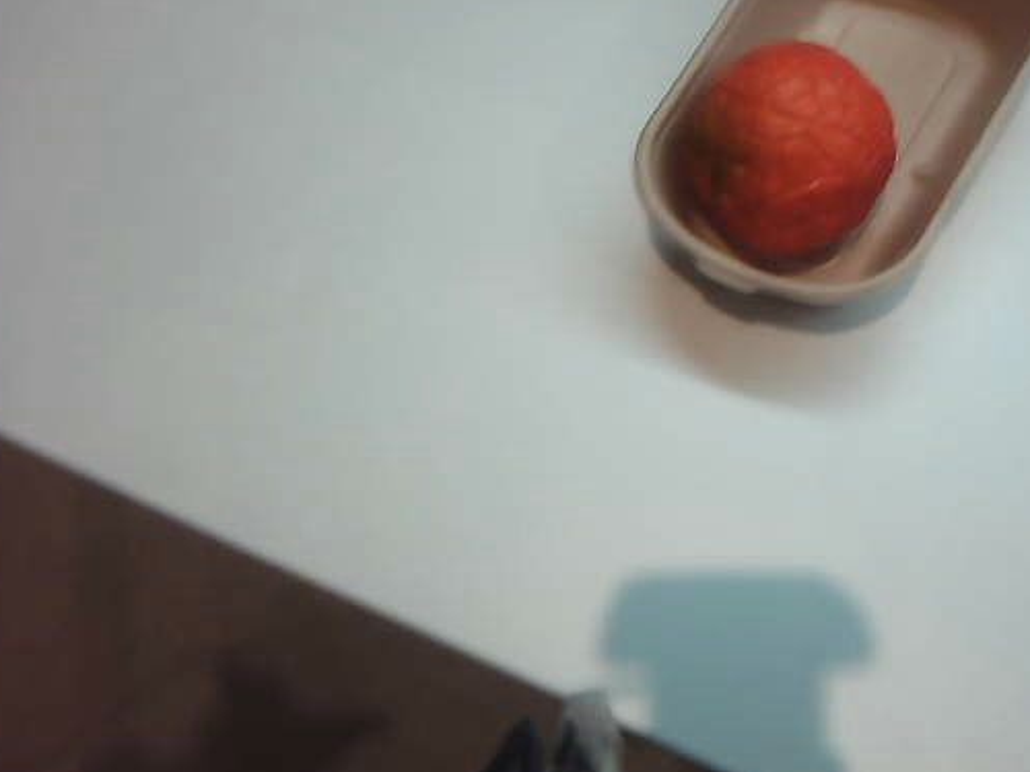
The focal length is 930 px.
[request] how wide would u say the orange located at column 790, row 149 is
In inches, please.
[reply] 2.9
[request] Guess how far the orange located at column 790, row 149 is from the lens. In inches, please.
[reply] 12.2
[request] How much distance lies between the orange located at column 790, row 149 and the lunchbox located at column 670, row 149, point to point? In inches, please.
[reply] 2.1
